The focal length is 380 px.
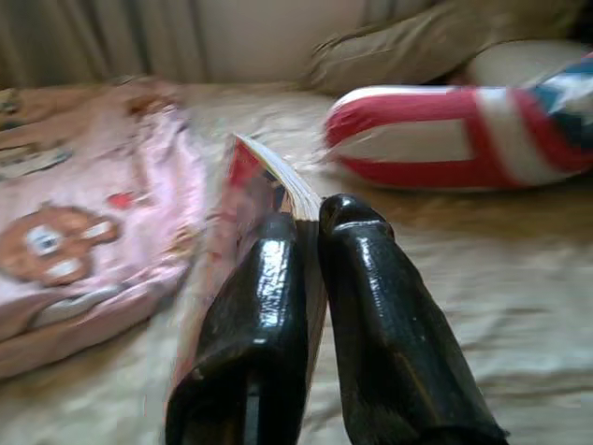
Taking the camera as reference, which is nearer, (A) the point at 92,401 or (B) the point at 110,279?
(A) the point at 92,401

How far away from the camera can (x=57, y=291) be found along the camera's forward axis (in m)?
0.47

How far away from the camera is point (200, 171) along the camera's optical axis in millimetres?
792

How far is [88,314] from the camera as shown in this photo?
18.39 inches

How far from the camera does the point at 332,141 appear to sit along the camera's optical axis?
77.3 centimetres

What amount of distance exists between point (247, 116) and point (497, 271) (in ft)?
2.59

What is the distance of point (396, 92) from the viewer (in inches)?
28.78

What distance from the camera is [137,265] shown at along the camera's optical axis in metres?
0.57

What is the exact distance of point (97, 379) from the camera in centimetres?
45.2

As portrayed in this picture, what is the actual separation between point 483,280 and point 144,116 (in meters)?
0.85

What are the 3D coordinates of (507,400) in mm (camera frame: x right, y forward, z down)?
(250, 443, 212)

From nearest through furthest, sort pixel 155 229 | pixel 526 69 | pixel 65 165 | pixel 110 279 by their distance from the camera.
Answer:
1. pixel 110 279
2. pixel 155 229
3. pixel 65 165
4. pixel 526 69

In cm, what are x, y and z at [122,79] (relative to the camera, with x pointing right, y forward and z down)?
(-52.3, 111.0, -43.0)

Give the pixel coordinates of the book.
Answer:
(242, 199)

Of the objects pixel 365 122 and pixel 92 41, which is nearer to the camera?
pixel 365 122

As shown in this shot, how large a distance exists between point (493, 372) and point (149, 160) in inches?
28.47

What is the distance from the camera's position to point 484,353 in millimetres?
493

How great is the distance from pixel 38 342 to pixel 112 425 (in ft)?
0.45
